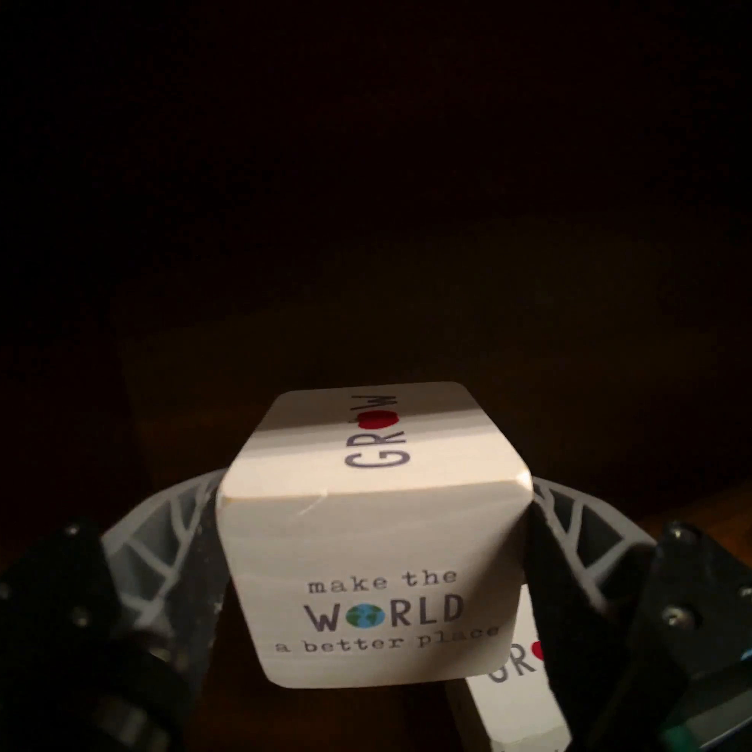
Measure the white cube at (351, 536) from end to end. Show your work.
True size ≈ 7.0 cm
Opposite edges: (223, 545), (523, 526)
Apparent size = √((523 - 223)² + (545 - 526)²) = 301 px
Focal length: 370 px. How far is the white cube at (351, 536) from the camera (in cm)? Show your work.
Depth = focal length · true size / apparent size = 370 · 7.0 / 301 = 8.6 cm
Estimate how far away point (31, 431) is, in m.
0.198
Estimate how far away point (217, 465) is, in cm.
33.1
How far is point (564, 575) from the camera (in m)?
0.066
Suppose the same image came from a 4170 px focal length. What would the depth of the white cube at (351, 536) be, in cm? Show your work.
Depth = focal length · true size / apparent size = 4170 · 7.0 / 301 = 97.0 cm
